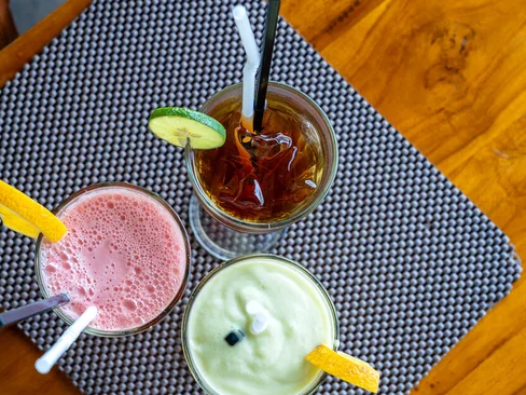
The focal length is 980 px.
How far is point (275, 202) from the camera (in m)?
0.527
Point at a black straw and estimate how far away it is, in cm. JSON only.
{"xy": [27, 311], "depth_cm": 46.3}
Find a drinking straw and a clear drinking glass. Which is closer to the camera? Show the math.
Drinking straw: pixel (249, 65), depth ~ 45.8 cm
Clear drinking glass: pixel (246, 231), depth ~ 51.2 cm
Compare the depths: 45.8 < 51.2
Closer: drinking straw
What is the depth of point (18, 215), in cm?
48.9
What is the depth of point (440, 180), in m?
0.555
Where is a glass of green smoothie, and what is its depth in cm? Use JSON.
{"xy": [258, 332], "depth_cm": 51.5}
